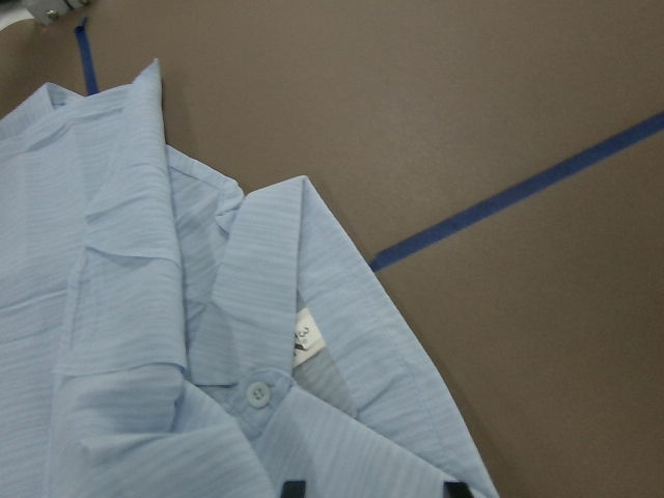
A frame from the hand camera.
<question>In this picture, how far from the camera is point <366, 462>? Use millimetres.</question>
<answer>214 mm</answer>
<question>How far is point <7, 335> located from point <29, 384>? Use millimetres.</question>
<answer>41 mm</answer>
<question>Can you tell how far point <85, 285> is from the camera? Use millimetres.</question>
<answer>300 mm</answer>
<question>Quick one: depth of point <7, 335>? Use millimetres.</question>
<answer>293 mm</answer>
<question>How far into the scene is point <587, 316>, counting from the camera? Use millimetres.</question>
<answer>226 mm</answer>
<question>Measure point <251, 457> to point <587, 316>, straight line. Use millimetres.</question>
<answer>167 mm</answer>
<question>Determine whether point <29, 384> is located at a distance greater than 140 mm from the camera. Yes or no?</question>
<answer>Yes</answer>
